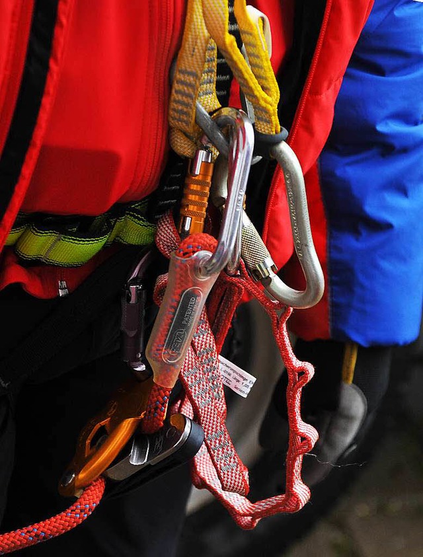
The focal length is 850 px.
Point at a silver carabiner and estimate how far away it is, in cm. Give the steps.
Location: (234, 185)
Endpoints: (219, 271), (240, 111)
Size in the image = √((240 − 219)² + (271 − 111)²) = 161 px
True size ≈ 10.1 cm
Distance from the camera = focal length × true size / size in the image = 850 × 10.1 / 161 = 53.3 cm
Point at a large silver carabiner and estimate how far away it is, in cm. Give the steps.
Location: (299, 235)
Endpoints: (271, 149), (299, 308)
Size in the image = √((299 − 271)² + (308 − 149)²) = 161 px
True size ≈ 11.0 cm
Distance from the camera = focal length × true size / size in the image = 850 × 11.0 / 161 = 58.1 cm
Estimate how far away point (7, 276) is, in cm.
61.6
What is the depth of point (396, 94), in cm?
71.7
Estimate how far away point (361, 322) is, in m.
0.811
